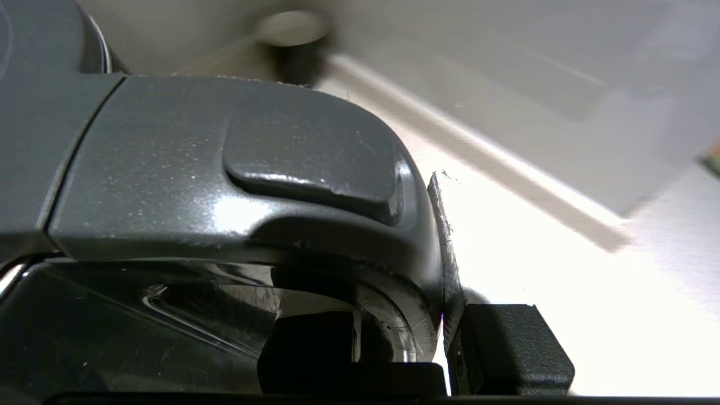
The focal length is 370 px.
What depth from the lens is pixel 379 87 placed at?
0.541 metres

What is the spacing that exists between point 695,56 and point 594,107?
3.22 inches

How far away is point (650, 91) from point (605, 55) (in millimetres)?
50

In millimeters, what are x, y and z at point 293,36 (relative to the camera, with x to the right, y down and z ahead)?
(-100, -256, 548)

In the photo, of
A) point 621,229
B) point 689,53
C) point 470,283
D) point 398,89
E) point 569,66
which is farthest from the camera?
point 398,89

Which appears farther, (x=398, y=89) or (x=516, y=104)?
(x=398, y=89)

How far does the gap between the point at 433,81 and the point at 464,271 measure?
42.5 centimetres

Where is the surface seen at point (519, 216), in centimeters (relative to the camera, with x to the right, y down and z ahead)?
(20.8, 1.3, 48.1)

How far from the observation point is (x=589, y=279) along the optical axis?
43.1cm

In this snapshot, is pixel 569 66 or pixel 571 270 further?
pixel 571 270

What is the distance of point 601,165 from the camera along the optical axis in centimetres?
38.8

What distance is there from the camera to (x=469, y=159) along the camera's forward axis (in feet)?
1.626

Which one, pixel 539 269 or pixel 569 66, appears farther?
pixel 539 269

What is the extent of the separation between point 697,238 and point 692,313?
0.112 meters

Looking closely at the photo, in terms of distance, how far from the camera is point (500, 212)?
0.483m

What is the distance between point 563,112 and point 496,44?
0.326 feet

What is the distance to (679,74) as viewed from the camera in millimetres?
295

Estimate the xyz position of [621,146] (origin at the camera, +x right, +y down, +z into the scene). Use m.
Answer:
(0.259, -0.060, 0.362)

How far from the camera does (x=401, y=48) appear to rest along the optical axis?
469mm

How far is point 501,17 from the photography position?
1.176 ft

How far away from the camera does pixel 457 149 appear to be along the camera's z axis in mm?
503

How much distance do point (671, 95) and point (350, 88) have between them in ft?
1.300

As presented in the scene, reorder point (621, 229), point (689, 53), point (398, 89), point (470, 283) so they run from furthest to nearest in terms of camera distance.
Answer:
point (398, 89) → point (621, 229) → point (689, 53) → point (470, 283)
